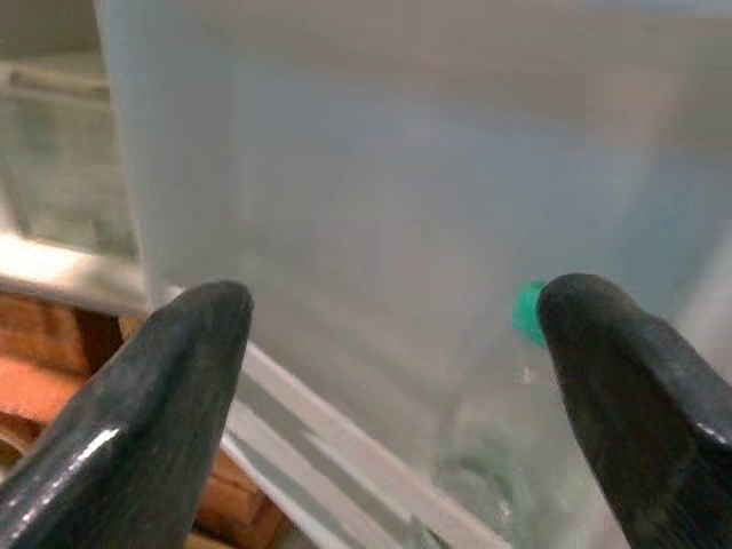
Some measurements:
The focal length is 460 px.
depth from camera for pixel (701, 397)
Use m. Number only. 0.060
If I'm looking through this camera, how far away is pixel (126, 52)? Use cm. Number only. 26.6
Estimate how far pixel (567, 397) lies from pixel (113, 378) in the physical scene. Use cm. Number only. 7.9
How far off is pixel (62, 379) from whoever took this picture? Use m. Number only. 0.681
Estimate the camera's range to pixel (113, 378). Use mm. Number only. 61
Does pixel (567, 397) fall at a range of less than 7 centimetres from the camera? no
